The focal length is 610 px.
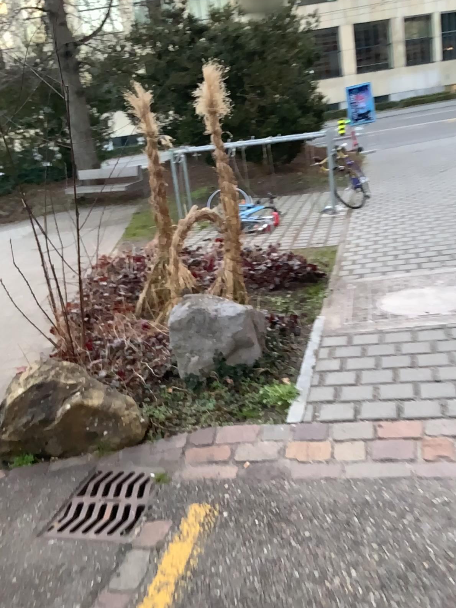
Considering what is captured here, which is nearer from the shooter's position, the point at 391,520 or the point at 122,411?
the point at 391,520

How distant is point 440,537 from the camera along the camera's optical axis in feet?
6.79

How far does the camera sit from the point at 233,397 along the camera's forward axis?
329 cm

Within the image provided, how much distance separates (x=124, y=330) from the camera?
4.13 metres

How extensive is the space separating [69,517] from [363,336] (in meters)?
2.08

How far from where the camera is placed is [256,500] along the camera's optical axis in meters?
2.45

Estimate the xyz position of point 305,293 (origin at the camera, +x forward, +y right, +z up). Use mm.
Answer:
(4865, 619, 84)

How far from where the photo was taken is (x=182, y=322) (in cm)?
347

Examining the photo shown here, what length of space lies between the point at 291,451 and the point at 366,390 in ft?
2.02

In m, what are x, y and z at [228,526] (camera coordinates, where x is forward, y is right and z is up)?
(2.32, 0.00, -0.84)

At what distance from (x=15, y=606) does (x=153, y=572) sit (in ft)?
1.55

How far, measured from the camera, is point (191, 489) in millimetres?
2618

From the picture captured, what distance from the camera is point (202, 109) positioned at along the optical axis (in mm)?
4232

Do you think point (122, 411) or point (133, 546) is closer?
point (133, 546)

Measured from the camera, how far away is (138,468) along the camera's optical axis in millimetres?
2838

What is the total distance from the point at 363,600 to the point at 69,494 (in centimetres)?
139

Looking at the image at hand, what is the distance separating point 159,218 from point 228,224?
49 cm

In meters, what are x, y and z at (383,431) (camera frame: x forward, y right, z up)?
(2.73, 0.70, -0.57)

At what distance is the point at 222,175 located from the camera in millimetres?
4232

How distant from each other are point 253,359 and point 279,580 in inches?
64.6
